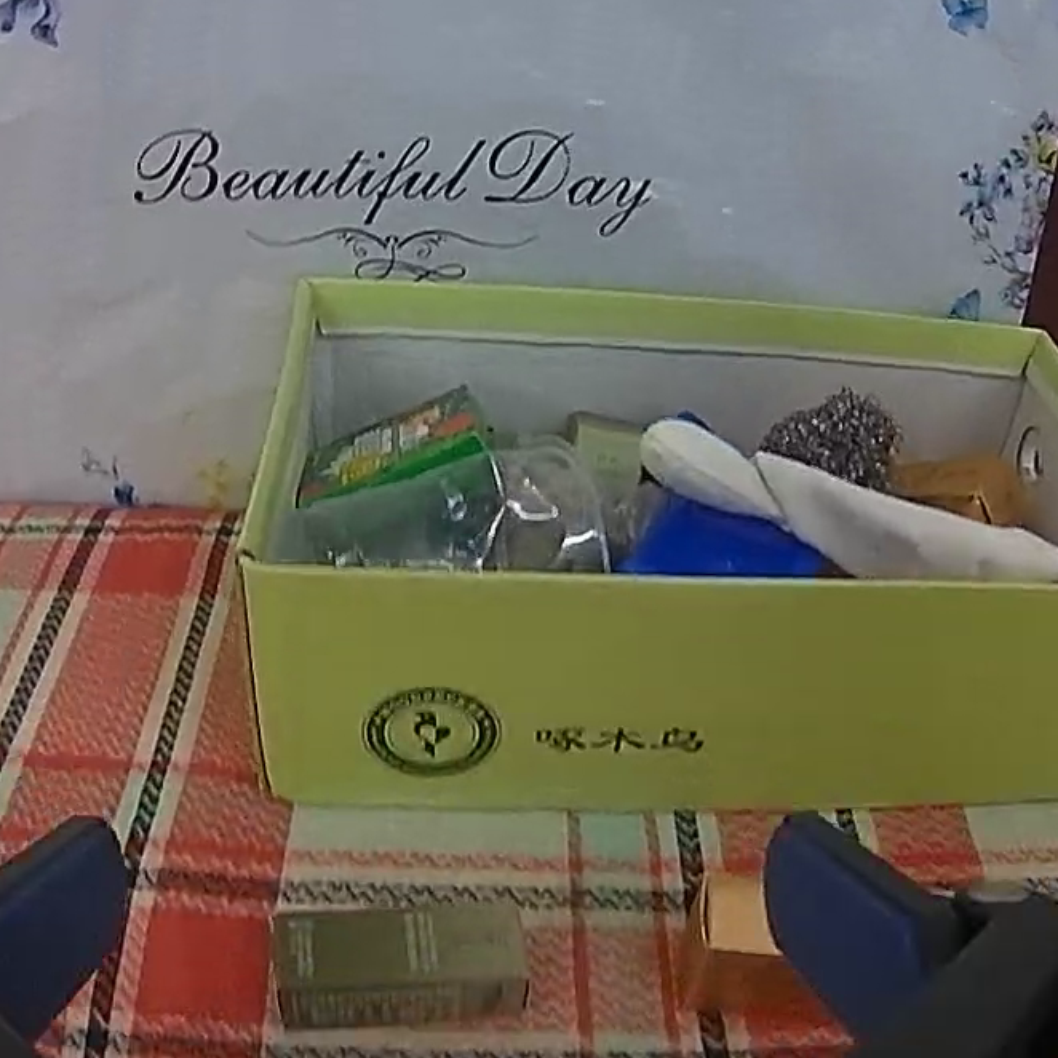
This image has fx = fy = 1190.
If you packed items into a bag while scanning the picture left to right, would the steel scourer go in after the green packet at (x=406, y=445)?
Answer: Yes
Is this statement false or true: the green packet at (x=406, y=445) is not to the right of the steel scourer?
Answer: True
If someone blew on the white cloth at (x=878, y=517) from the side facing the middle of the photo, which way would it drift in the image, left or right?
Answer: Right
